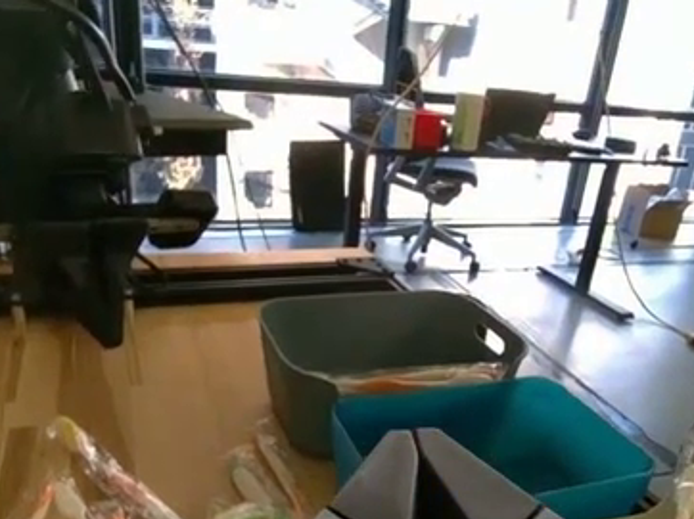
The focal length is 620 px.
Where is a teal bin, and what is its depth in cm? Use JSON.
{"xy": [518, 420], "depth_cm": 48.3}
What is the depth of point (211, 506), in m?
0.411
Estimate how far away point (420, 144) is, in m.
2.315
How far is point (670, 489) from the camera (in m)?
0.356
